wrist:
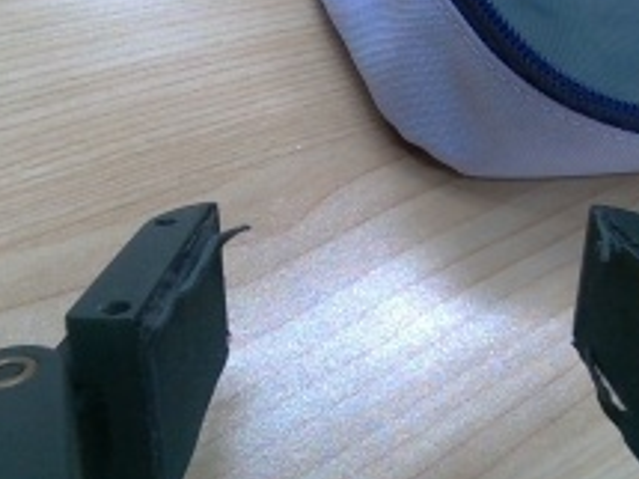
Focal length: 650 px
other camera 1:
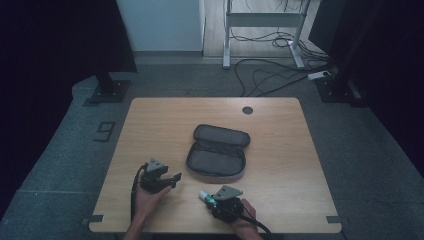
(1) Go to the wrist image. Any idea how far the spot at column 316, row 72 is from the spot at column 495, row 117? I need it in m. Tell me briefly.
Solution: Around 0.058 metres, point to point.
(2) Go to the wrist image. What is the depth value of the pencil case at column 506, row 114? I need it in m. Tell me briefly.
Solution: 0.130 metres.
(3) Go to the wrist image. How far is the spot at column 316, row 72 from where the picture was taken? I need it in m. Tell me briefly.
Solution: Somewhere near 0.173 metres.
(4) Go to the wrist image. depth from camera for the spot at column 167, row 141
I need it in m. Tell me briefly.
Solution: Around 0.156 metres.
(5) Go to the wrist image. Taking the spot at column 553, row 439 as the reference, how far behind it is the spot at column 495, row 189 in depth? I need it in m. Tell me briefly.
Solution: By about 0.033 metres.
